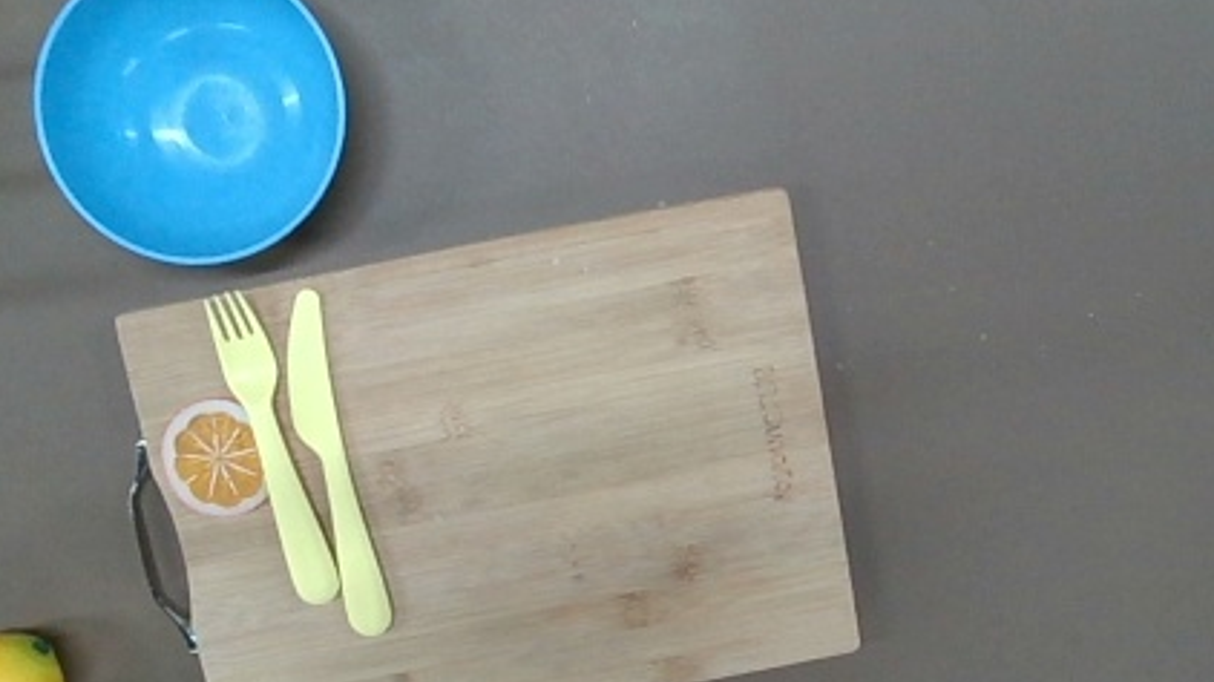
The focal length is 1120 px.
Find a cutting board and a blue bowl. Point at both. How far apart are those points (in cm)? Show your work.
Cutting board: pixel (588, 430), depth: about 54.8 cm
Blue bowl: pixel (191, 113), depth: about 52.3 cm
Difference in the image plane: about 24.0 cm
Depth difference = 54.8 - 52.3 = 2.5 cm
Total distance = sqrt(difference in the image plane^2 + depth difference^2) = sqrt(24.0^2 + 2.5^2) = 24.1 cm
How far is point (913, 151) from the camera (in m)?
0.546
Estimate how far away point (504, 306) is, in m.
0.539
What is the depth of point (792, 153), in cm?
54.5
